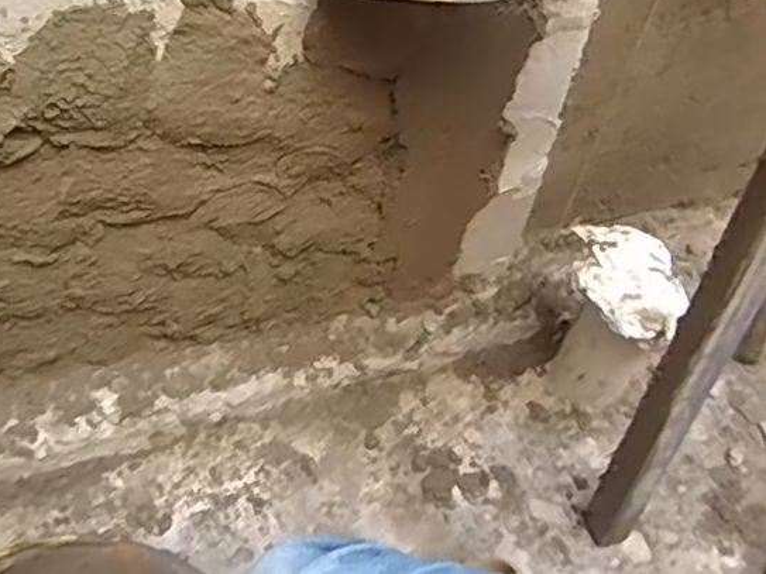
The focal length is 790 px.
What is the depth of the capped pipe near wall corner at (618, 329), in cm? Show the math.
Edge pixels: (596, 226), (596, 410)
Real size ≈ 21.3 cm
Size in the image = 410 − 226 = 184 px
Depth = focal length × real size / size in the image = 790 × 21.3 / 184 = 91.5 cm
